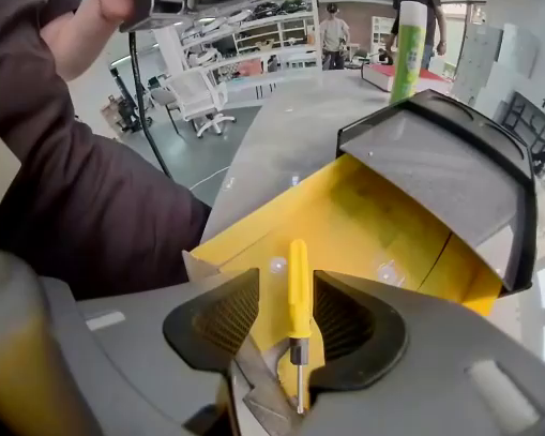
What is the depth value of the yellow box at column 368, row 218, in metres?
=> approx. 0.158 m
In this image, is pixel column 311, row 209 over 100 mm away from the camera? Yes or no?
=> yes
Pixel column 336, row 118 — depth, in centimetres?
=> approx. 27.6 cm
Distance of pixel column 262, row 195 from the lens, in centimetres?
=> approx. 21.4 cm
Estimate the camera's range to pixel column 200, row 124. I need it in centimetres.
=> approx. 195.4 cm
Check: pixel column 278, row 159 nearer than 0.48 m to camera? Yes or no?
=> yes
